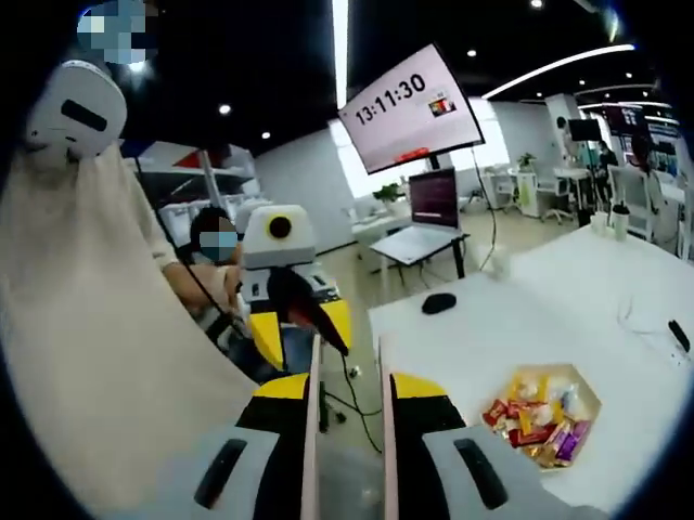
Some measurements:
Query: please estimate depth for the hanging screen at pixel 412,106
Result: 0.60 m.
Query: How much distance separates the camera from the point at 475,104?
Result: 3.57 m.
Query: Could you work out the distance between the point at 451,135 and the hanging screen at pixel 412,106?
Result: 0.17 m.
Query: Is the distance from the camera to the point at 230,152 smaller than the distance from the camera to the point at 388,105?
Result: No.
Query: Let me know the depth of the point at 451,135.
Result: 0.57 m.
Query: the camera and the point at 375,281 more than 1 m apart?
Result: Yes.
Query: Is the point at 221,115 out past 4 m from the camera?
Result: No.
Query: the depth at the point at 542,262?
Result: 0.56 m.
